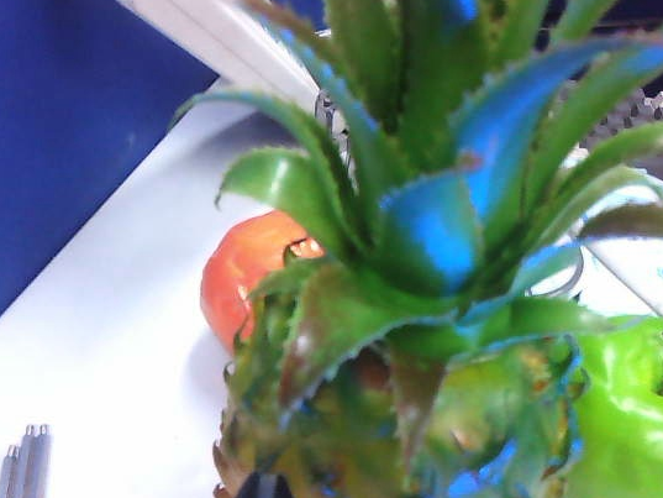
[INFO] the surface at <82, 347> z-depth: 0.271 metres.
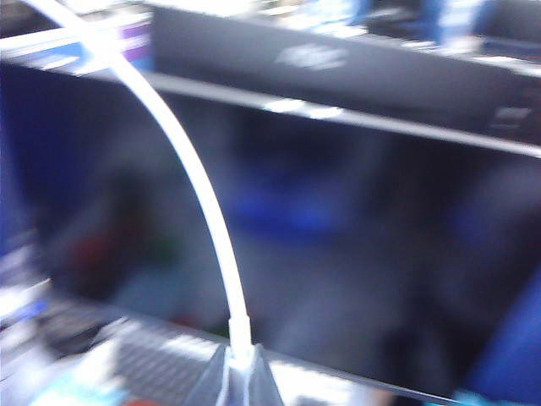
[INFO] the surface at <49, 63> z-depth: 0.380 metres.
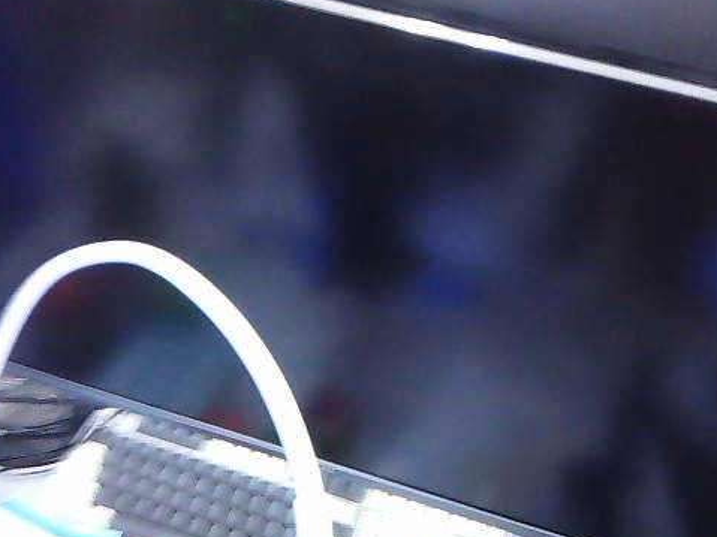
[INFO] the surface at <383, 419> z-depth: 0.501 metres.
